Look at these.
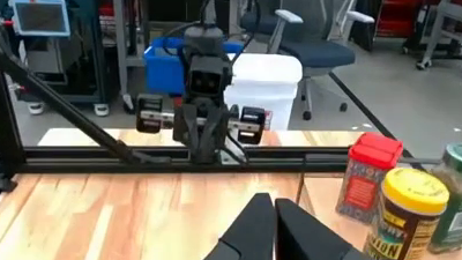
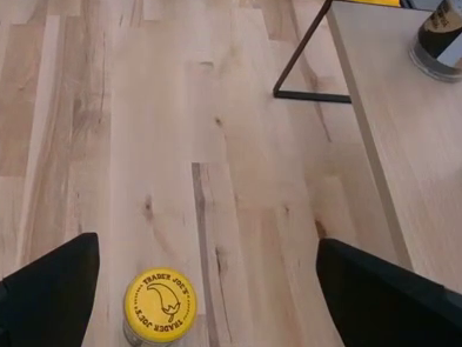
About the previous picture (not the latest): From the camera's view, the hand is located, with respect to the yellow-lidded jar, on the left.
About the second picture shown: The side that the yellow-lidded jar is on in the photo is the left.
